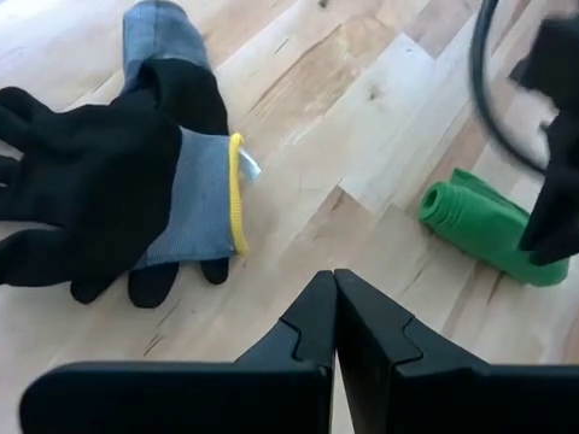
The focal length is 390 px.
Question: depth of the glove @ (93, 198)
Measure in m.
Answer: Approximately 0.206 meters

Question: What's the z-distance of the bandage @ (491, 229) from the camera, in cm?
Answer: Approximately 29.4 centimeters

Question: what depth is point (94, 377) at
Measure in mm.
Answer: Approximately 34 millimeters

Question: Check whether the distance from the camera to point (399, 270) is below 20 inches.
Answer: Yes

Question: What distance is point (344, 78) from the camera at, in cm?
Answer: Approximately 33.7 centimeters

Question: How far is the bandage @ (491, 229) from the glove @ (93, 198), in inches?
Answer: Approximately 10.7 inches

